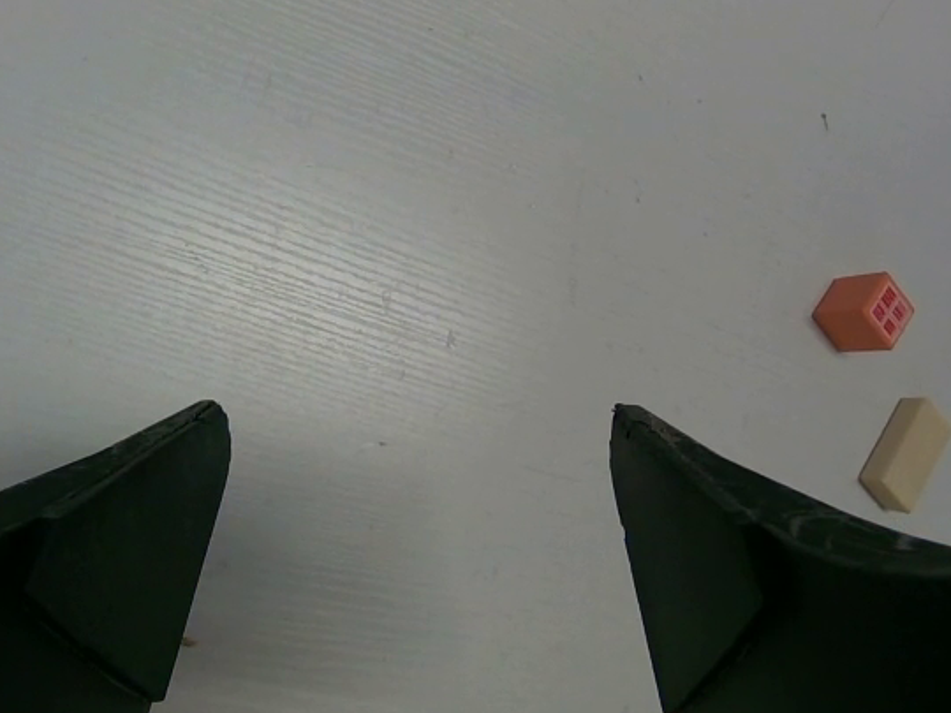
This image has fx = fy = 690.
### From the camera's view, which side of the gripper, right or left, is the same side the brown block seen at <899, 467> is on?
Right

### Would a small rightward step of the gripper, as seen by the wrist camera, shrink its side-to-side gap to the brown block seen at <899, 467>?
Yes

